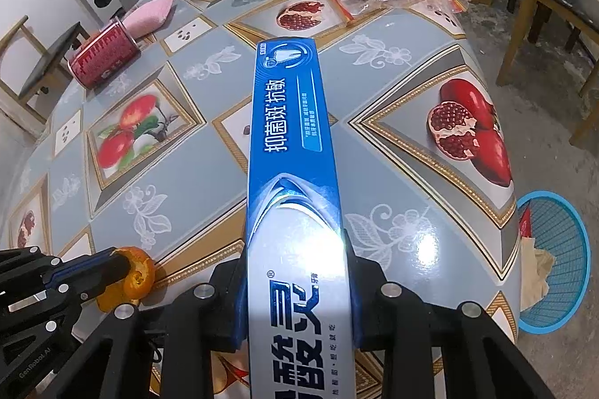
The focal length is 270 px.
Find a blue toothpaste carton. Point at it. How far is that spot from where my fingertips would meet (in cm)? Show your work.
Where the fingertips would meet: at (297, 249), depth ~ 12.9 cm
Blue toothpaste carton: at (302, 360), depth ~ 7.0 cm
Forward = object depth - fingertip depth = 7.0 - 12.9 = -5.9 cm
Right of the fingertips ~ 0.1 cm
Down from the fingertips ~ 2.0 cm
Straight-line distance = sqrt(forward**2 + right**2 + down**2) = sqrt((-5.9)**2 + 0.1**2 + 2.0**2) = 6.2 cm
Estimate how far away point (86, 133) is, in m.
0.249
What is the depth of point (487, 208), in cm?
12.3
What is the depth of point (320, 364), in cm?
6.8
